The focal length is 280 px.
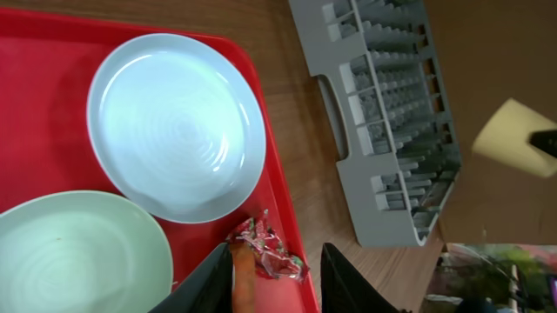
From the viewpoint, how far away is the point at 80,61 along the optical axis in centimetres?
22.9

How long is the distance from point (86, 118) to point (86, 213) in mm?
77

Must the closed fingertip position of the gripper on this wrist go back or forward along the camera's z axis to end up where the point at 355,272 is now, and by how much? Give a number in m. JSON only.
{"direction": "back", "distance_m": 0.023}

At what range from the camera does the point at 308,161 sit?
440 mm

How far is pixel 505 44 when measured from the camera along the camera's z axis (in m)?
0.680

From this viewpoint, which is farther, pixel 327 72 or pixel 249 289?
pixel 327 72

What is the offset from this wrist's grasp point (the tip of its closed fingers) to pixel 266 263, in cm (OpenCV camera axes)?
(-1.3, 8.9, 22.9)

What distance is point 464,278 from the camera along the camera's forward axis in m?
2.377

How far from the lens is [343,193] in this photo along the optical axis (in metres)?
0.498

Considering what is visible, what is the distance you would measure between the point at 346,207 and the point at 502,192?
55.0 centimetres

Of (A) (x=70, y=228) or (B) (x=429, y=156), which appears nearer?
(A) (x=70, y=228)

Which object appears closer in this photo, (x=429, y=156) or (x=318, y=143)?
(x=318, y=143)

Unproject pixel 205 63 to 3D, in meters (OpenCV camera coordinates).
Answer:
(-0.080, -0.104, 0.309)

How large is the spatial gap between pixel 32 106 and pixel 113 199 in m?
0.094

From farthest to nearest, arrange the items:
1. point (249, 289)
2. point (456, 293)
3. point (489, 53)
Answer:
point (456, 293) → point (489, 53) → point (249, 289)

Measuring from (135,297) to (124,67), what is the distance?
192 millimetres

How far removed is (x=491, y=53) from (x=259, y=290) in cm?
78.9

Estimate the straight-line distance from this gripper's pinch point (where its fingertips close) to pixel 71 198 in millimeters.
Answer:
156

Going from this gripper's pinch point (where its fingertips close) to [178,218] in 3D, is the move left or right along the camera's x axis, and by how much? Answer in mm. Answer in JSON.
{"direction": "left", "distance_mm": 88}

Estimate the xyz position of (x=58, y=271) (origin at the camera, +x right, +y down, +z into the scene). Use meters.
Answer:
(-0.154, 0.080, 0.196)

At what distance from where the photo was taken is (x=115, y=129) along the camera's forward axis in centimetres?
23.7

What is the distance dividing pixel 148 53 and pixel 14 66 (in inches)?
3.87

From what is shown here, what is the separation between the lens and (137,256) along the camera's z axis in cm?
22.0

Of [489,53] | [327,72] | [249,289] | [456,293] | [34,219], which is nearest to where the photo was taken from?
[34,219]

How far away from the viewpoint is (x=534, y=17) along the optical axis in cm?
63.8

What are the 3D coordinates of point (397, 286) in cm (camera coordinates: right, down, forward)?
(25.2, 27.5, 59.6)

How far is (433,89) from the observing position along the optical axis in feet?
2.602
